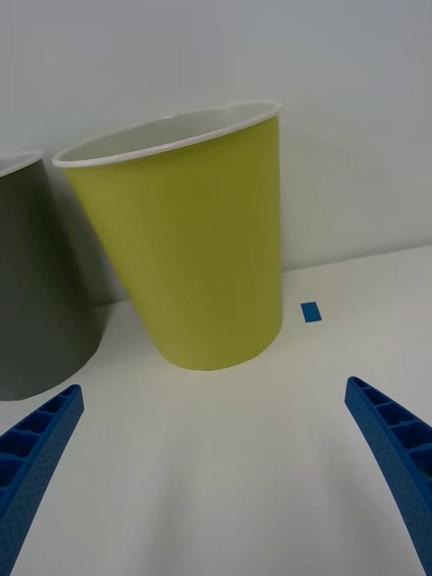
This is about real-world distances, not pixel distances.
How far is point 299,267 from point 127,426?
0.32m

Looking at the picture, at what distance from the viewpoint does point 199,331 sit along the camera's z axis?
1.113 feet

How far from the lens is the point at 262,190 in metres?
0.28

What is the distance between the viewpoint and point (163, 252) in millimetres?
283

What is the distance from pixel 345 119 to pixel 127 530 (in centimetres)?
45.4

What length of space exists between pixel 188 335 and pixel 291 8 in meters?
0.34

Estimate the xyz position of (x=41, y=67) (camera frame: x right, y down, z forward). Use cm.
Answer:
(-19.1, -24.5, 38.5)

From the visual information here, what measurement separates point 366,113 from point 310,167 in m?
0.08

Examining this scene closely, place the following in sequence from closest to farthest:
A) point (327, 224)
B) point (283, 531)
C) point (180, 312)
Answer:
point (283, 531), point (180, 312), point (327, 224)

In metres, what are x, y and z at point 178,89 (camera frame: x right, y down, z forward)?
(-0.040, -0.222, 0.391)

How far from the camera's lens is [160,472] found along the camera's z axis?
0.29 meters

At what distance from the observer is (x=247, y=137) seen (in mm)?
250

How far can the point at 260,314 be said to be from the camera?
1.143 feet

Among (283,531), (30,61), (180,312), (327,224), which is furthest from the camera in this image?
(327,224)

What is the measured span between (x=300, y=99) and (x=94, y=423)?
1.341 feet

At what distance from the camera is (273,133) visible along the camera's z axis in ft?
0.91

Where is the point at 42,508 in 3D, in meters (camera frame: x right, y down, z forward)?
(-0.138, 0.177, 0.281)

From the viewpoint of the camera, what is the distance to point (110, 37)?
1.211ft

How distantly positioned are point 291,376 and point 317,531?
13.7 centimetres

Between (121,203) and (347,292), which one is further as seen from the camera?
(347,292)

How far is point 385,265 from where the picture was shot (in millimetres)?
471

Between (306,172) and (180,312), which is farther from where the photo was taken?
(306,172)

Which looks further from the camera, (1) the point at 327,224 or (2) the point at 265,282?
(1) the point at 327,224
